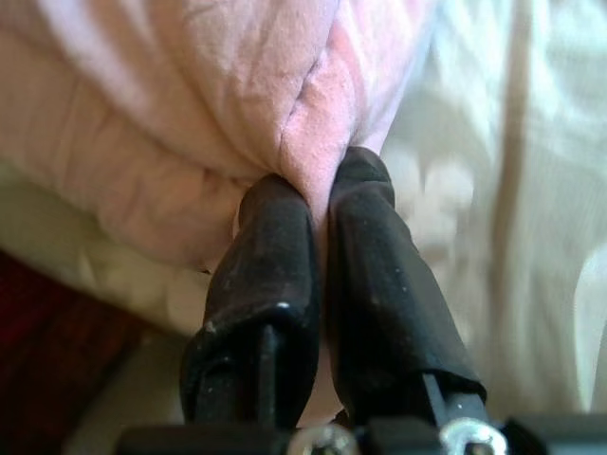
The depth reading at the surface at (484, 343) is 17 centimetres.
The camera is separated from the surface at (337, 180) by 7 centimetres.
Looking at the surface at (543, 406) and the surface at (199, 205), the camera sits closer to the surface at (199, 205).
